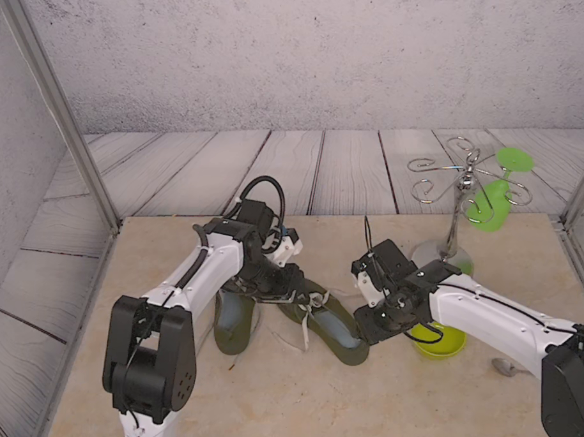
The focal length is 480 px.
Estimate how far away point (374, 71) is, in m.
0.980
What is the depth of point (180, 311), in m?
0.563
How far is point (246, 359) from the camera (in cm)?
98.8
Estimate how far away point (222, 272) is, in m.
0.676
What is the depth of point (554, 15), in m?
0.892
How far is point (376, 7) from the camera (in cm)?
88.4
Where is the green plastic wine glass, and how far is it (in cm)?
(494, 212), 102.0 cm
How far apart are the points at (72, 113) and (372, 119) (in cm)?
64.7
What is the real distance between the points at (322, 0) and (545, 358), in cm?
71.8
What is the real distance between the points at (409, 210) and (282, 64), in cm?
50.8
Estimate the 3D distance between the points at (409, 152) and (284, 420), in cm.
65.6
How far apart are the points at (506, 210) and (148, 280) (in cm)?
81.6
